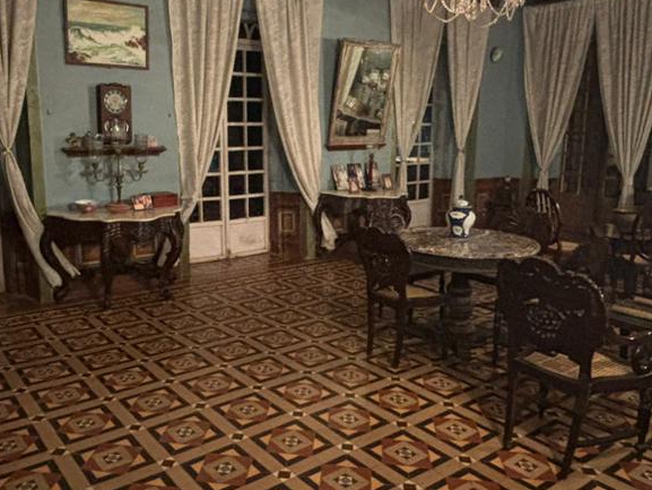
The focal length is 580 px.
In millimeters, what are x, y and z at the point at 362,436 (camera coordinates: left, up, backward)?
(-150, -923, -2911)

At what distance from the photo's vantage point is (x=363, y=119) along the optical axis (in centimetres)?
678

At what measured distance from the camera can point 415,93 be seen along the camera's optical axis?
23.6ft

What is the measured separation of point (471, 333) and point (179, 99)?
128 inches

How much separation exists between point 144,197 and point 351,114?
2813mm

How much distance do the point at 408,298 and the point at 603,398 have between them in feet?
3.87

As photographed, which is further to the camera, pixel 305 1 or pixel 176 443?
pixel 305 1

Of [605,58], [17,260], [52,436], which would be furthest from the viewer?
[605,58]

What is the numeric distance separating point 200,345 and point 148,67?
2.64 meters

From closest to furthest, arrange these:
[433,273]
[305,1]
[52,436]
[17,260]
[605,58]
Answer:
[52,436], [433,273], [17,260], [305,1], [605,58]

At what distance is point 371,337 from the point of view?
377cm

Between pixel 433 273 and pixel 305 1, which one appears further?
pixel 305 1

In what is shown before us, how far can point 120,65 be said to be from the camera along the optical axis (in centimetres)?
485

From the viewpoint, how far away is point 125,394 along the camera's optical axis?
10.5ft

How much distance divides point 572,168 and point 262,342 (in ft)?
19.0

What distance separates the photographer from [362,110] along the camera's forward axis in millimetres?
6745

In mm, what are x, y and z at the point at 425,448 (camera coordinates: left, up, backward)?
(-440, -947, -2839)

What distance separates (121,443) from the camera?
2.72 metres

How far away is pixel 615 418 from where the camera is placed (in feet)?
10.6

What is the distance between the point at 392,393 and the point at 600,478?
1066mm

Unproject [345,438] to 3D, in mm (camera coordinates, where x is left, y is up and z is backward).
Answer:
(-67, -926, -2876)

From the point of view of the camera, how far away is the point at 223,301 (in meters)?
4.86

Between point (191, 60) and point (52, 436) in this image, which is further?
point (191, 60)
